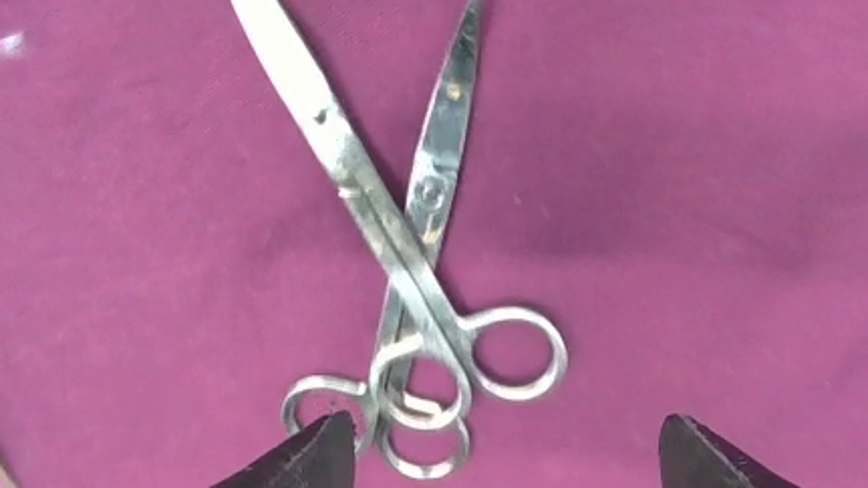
The long scissors at 446,335 closer than 0.03 m to the fingertips? (yes/no)
=> no
Gripper needs to go left or right to reach the cloth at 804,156?
=> To center on the cloth, the arm must translate right.
Suppose you drive the end effector forward by 0.04 m. Would you still come up short of the cloth? (yes/no)
=> yes
